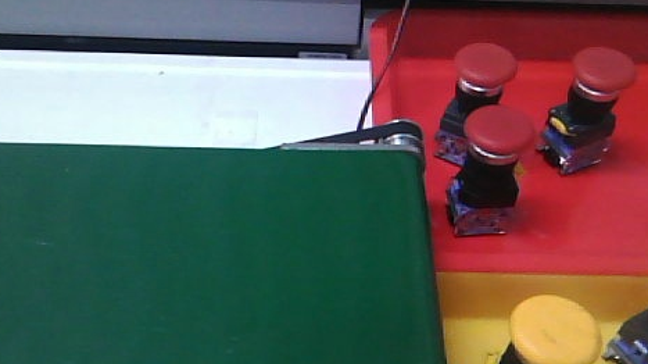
The red button near (486, 65) measures 36 mm across.
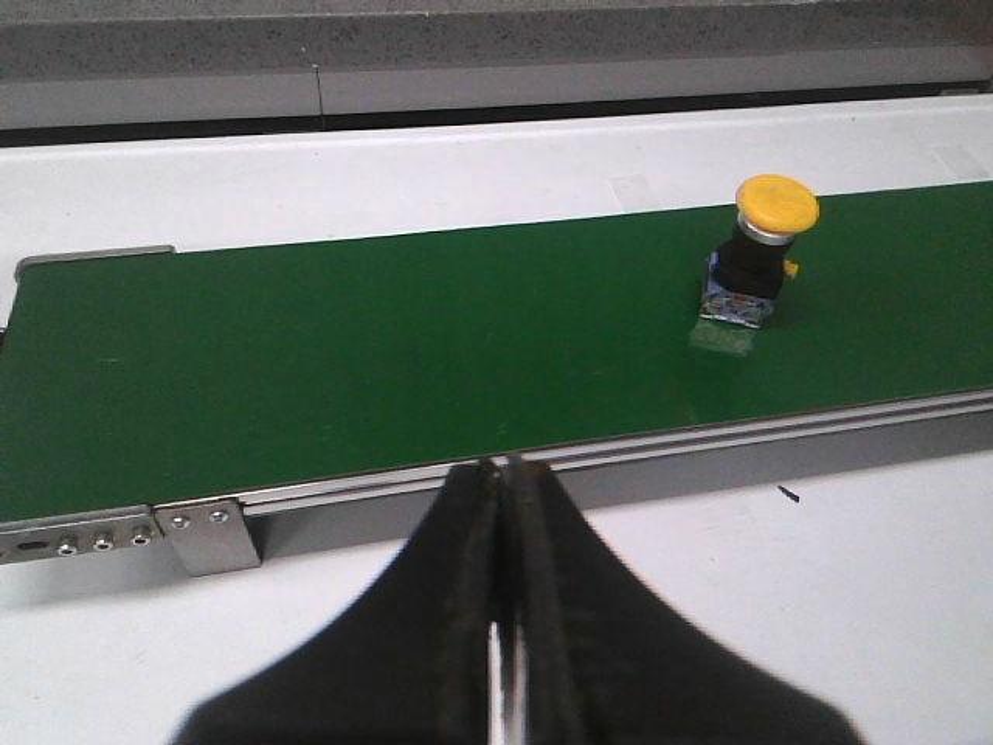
The yellow button near (778, 202) measures 35 mm across.
